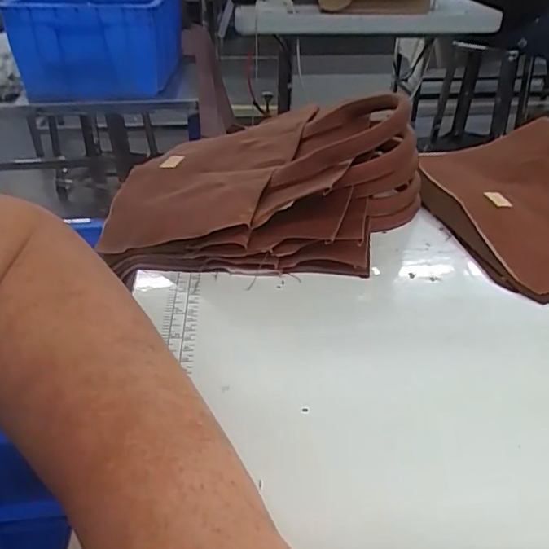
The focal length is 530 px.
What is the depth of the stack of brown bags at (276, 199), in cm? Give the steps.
Opposite edges: (112, 201), (419, 193)
Physical size ≈ 27.5 cm
Size in pixels = √((419 − 112)² + (201 − 193)²) = 307 px
Distance from the camera = focal length × physical size / size in pixels = 530 × 27.5 / 307 = 47.5 cm
